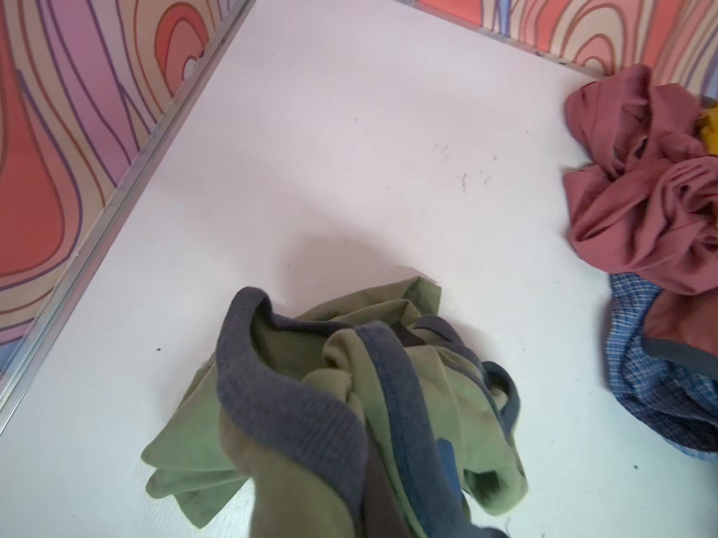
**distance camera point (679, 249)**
about 11.0 inches

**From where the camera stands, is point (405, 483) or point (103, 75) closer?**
point (405, 483)

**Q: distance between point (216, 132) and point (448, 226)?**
about 10.4 inches

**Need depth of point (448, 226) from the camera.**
about 12.7 inches

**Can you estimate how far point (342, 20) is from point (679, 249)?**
about 16.6 inches

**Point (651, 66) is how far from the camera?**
about 15.9 inches

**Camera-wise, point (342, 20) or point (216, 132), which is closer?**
point (216, 132)

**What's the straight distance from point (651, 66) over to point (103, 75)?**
about 25.3 inches

